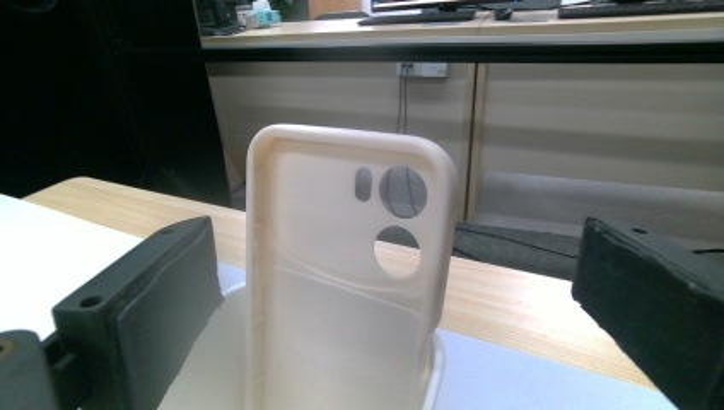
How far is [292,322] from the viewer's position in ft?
0.514

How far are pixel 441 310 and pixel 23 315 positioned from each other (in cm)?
34.5

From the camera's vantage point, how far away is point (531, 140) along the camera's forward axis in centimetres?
124.7

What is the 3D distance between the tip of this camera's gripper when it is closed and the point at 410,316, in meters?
0.040

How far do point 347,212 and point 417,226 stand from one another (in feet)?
0.089

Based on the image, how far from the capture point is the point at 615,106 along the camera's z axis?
1103 millimetres

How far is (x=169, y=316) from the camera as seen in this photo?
71 millimetres

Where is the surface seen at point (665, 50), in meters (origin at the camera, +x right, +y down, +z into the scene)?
(0.576, -0.292, 0.699)

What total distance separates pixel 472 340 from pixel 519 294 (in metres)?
0.078

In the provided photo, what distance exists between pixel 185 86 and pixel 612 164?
1.424 metres

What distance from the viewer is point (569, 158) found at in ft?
4.027

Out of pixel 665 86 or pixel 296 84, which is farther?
pixel 296 84

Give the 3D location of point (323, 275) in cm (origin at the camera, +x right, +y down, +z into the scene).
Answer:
(-1.5, 2.8, 14.7)

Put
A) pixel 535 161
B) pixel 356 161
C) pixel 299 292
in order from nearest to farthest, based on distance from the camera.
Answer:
pixel 356 161 → pixel 299 292 → pixel 535 161

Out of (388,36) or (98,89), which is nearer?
(388,36)

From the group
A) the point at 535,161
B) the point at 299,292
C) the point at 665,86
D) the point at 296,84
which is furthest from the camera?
the point at 296,84

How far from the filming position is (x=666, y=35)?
0.746 metres

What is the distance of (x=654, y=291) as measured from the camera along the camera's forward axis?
69 millimetres

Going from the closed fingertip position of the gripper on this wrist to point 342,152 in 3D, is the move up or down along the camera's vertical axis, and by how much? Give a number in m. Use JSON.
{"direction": "up", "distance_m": 0.025}

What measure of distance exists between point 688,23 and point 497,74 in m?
0.459

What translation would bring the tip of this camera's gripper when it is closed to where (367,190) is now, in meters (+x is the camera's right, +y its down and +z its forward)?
(-0.006, -0.011, 0.020)

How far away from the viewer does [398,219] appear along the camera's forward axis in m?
0.130

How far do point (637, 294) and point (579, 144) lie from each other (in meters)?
1.313

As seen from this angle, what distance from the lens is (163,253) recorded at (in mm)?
72

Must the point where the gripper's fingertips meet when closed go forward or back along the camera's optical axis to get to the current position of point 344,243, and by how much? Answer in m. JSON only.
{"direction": "forward", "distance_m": 0.028}

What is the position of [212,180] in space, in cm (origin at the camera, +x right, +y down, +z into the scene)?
(-57.0, -9.2, 142.0)

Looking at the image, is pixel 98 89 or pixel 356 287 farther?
pixel 98 89
